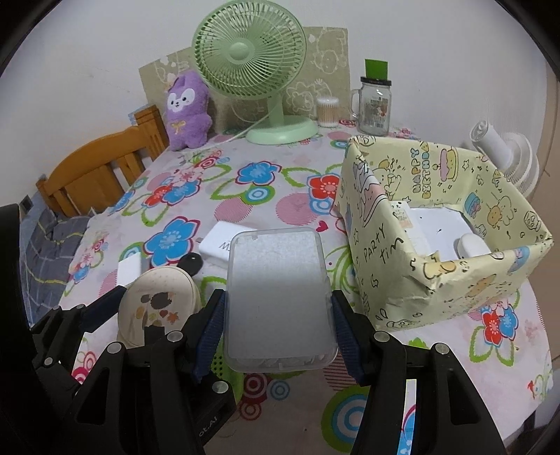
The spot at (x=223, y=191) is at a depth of 12.6 in.
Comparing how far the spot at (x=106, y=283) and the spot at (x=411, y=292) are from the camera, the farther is the spot at (x=106, y=283).
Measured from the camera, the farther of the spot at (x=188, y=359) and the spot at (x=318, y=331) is the spot at (x=318, y=331).
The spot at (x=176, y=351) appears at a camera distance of 2.6 in.
